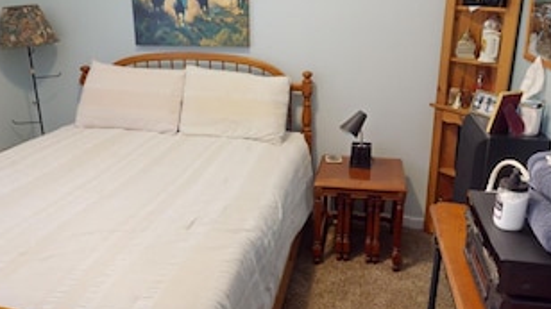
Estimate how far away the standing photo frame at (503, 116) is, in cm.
187.3
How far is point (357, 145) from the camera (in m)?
2.76
